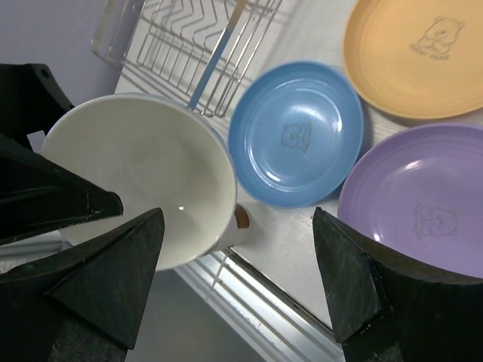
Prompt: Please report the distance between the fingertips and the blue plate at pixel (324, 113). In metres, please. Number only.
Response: 0.289

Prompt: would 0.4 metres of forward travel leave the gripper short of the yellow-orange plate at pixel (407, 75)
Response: no

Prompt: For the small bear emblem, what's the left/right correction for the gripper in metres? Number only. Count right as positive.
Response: +0.220

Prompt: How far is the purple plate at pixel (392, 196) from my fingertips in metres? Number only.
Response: 0.259

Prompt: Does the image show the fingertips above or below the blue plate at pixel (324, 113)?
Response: below

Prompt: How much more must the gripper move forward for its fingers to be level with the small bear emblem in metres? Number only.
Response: 0.254

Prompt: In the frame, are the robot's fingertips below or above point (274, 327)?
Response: above

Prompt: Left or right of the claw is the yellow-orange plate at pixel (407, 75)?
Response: right

